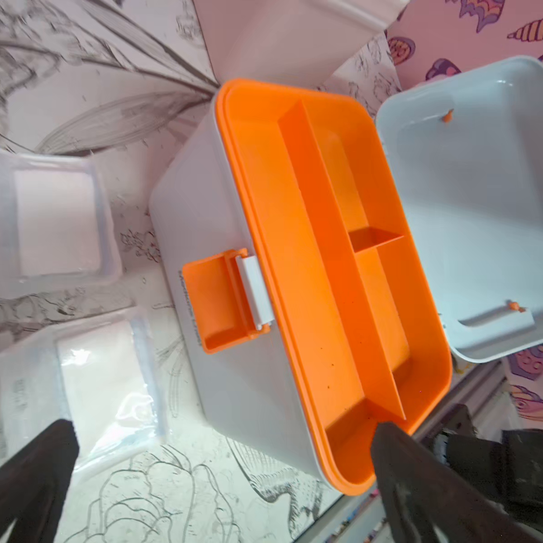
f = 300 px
Input: Where is the lid at <526, 270> left-right relative to the gripper fingers, and how far? Round it. Tell me briefly.
Output: My estimate is 25 cm to the right.
Input: Could you estimate how far the lid at <526, 270> is from the camera? Round it. Tell me briefly.
Output: Roughly 25 cm.
